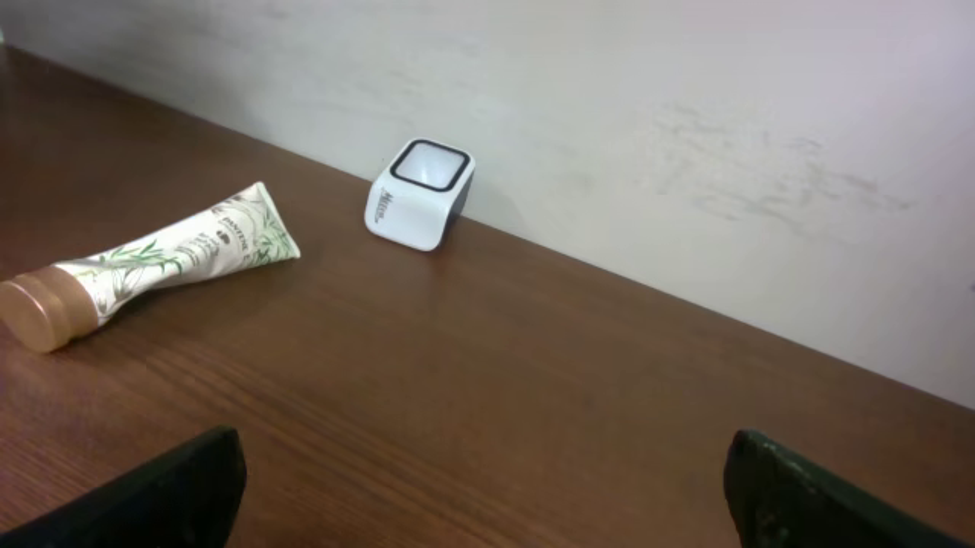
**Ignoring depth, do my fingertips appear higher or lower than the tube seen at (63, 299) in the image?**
lower

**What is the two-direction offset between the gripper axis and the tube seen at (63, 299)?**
left: 25.4 cm / down: 6.6 cm

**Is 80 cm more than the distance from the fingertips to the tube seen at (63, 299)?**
yes

